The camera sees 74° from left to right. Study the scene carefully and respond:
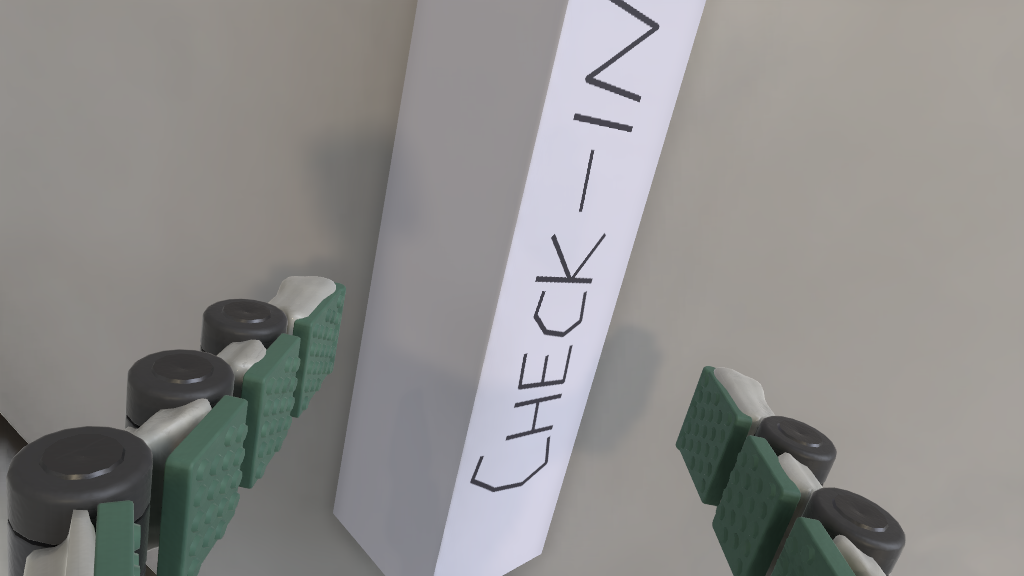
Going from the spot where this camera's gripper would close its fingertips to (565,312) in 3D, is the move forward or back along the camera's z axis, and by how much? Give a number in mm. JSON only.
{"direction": "forward", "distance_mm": 51}

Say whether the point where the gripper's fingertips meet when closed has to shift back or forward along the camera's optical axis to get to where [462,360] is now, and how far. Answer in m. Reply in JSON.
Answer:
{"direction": "forward", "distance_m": 0.039}

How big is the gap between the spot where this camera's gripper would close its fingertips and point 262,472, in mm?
54

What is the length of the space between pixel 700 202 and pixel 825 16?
0.198ft

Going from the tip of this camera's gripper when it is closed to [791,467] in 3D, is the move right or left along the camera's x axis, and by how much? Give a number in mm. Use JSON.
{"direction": "right", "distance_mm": 49}

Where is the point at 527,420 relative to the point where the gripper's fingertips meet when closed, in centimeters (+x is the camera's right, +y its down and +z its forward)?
(0.4, 1.8, 6.0)

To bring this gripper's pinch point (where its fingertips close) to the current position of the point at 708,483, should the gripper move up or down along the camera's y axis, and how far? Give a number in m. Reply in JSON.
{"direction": "down", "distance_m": 0.018}

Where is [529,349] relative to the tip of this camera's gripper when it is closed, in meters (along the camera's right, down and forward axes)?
(0.004, -0.005, 0.046)

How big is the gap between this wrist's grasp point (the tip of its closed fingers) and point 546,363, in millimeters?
56

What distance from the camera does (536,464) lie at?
0.223 metres

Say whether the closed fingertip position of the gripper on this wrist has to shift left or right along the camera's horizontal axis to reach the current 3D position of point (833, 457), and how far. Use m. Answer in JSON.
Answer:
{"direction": "right", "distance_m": 0.060}

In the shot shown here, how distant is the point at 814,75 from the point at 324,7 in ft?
0.460

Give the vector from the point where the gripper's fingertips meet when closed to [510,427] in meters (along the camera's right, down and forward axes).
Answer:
(-0.001, 0.019, 0.055)

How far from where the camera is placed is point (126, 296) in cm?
22.0

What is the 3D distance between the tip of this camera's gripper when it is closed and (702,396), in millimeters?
44

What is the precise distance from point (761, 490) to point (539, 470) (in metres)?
0.113

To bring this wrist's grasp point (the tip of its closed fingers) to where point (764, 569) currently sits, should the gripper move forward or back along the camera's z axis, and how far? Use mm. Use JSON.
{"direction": "back", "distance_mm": 28}

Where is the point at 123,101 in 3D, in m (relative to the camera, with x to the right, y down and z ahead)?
(-0.114, -0.055, 0.199)

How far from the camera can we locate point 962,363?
0.733 feet

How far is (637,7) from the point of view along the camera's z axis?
0.168 meters
